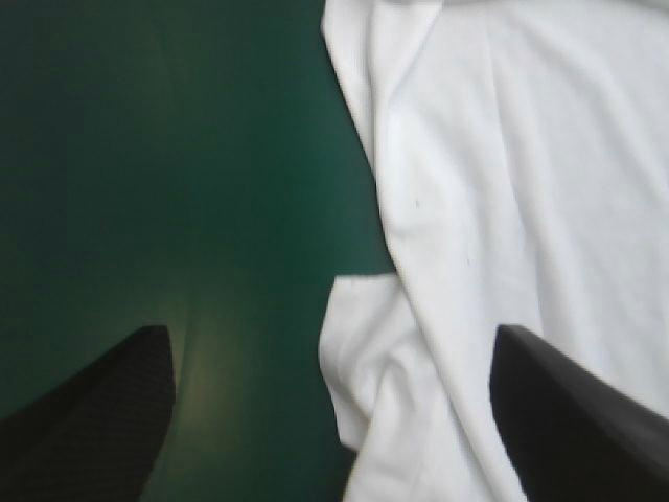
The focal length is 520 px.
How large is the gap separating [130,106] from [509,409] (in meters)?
0.347

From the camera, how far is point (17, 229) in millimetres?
373

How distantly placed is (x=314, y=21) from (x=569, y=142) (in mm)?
193

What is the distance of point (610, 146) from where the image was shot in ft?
1.093

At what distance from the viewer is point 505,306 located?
329mm

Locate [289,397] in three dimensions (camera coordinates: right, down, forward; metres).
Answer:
(-0.027, 0.112, 0.337)

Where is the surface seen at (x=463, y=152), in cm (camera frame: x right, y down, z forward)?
(8.8, -4.8, 34.2)

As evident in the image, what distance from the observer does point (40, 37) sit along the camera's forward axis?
1.296ft

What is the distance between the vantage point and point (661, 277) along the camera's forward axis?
0.322 m

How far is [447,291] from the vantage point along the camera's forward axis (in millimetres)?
334

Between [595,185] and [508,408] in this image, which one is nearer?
[508,408]

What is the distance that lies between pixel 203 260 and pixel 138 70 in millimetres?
149

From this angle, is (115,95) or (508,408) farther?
(115,95)

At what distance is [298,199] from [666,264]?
23.5 cm

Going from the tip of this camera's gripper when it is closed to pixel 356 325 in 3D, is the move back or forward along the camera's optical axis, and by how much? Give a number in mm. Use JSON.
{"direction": "forward", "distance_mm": 212}

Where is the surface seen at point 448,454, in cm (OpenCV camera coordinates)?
(7.1, 13.7, 31.1)

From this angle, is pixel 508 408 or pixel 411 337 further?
pixel 411 337

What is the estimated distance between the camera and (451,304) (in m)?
0.332

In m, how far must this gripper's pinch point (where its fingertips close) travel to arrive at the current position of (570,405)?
0.051

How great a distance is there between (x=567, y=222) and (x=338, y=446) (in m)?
0.204

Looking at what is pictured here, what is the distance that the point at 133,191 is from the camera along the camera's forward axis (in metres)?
0.367

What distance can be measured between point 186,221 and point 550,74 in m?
0.263

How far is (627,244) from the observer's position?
327 mm

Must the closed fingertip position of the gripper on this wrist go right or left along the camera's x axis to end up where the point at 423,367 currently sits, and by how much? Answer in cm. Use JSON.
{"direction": "right", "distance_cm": 5.8}

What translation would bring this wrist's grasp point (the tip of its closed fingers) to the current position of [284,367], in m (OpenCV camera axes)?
(-0.031, 0.062, 0.219)
